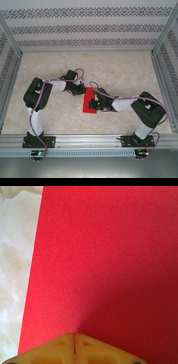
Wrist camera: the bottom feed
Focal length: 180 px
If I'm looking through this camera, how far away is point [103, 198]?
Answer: 7.8 cm
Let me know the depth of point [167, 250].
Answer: 6.7 cm
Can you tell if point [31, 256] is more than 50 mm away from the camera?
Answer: yes
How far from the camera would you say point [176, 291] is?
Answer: 6.7 cm
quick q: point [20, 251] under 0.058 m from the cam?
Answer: no
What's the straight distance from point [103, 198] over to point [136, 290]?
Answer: 4.1 cm
